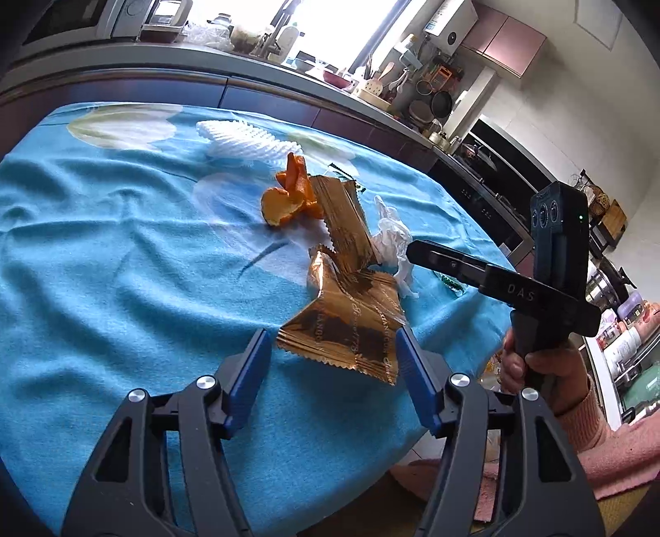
In camera coordinates, the spot at (x=215, y=304) has a depth of 0.125 m.
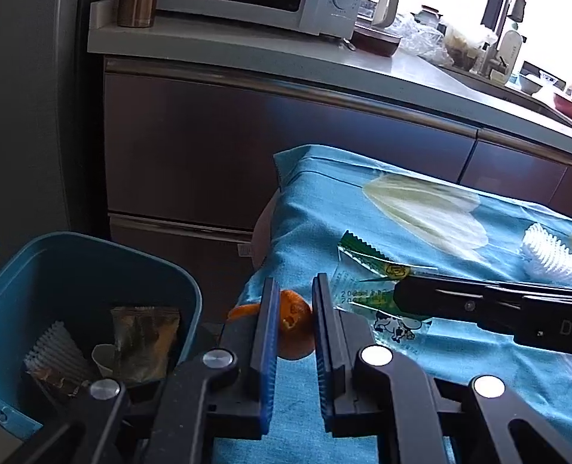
In camera coordinates, the spot at (x=283, y=298) has a depth of 0.124 m.
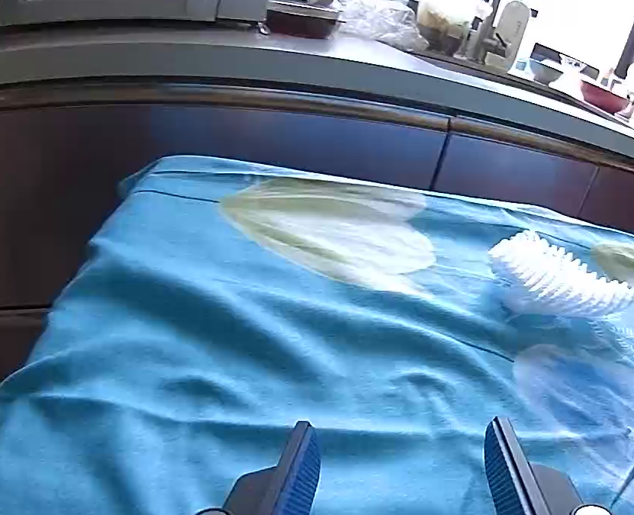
In camera coordinates, the spot at (x=616, y=51) has a depth of 1.366 m.
